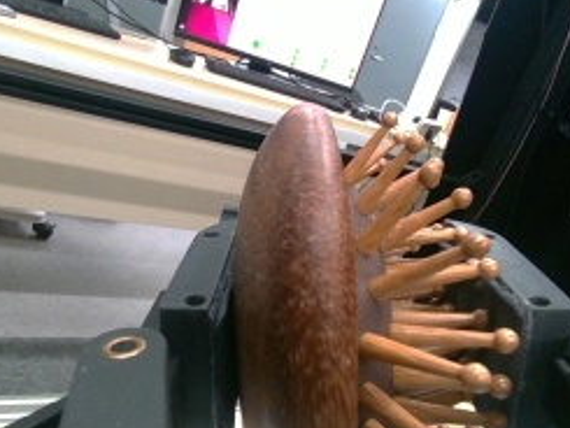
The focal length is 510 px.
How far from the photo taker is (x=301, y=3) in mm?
1571

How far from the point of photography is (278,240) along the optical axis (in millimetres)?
76

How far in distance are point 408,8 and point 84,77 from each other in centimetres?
424.9

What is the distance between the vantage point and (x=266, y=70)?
162.7 centimetres

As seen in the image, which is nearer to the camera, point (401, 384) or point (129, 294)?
point (401, 384)

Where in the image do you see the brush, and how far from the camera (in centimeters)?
[301,326], 7.0 centimeters

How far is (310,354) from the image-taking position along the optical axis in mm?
69

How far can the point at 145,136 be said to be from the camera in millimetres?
1256

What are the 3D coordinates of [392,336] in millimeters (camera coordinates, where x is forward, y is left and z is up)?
(92, -20, -23)

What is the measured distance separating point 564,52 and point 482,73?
7.32 inches

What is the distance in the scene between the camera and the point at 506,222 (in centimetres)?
132.3

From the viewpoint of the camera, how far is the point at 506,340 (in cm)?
8.1

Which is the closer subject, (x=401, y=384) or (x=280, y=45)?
(x=401, y=384)

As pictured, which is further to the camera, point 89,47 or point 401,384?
point 89,47

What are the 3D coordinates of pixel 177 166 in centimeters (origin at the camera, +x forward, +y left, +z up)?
(132.6, 27.8, 12.3)

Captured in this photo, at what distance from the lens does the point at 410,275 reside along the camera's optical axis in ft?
0.303

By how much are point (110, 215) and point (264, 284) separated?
133.2cm

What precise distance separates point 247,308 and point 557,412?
5.3 cm
